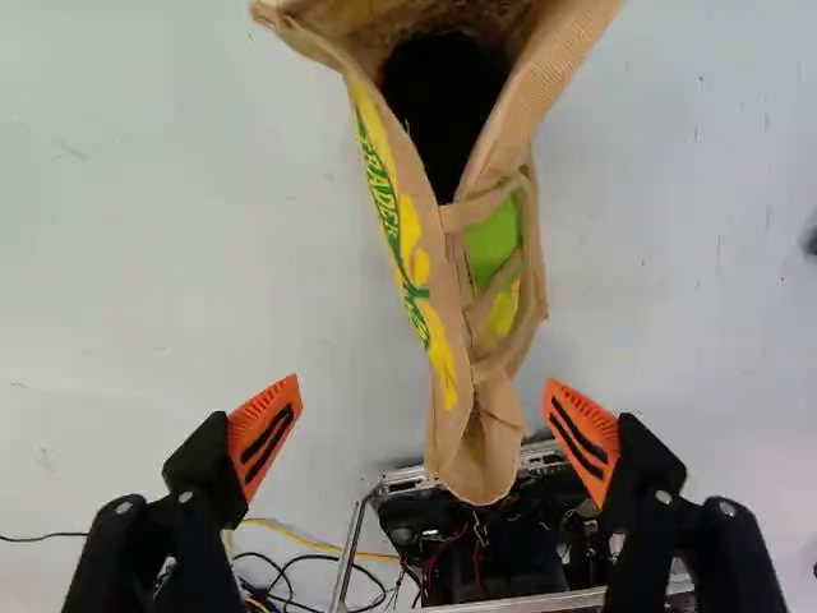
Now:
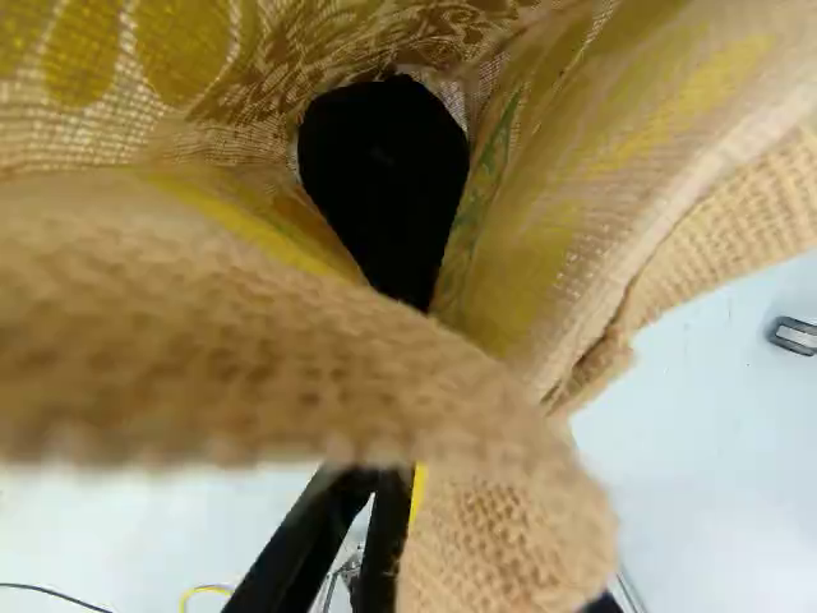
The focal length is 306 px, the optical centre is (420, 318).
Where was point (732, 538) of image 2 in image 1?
[750, 455]
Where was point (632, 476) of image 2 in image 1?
[651, 399]
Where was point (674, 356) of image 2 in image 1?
[704, 271]
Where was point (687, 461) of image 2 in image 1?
[710, 381]
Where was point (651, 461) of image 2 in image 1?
[672, 383]
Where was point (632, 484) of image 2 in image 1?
[651, 406]
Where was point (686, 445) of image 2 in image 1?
[710, 364]
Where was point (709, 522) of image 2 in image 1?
[727, 441]
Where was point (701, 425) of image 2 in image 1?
[727, 344]
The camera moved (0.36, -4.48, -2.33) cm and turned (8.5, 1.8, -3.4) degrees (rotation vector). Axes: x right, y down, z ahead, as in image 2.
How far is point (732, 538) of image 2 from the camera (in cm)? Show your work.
Same point in image 1: (750, 455)
Lens distortion: too large to triangulate
Estimated depth ≈ 67.7 cm
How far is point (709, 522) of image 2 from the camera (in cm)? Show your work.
Same point in image 1: (727, 441)
Lens distortion: too large to triangulate
Estimated depth ≈ 66.6 cm
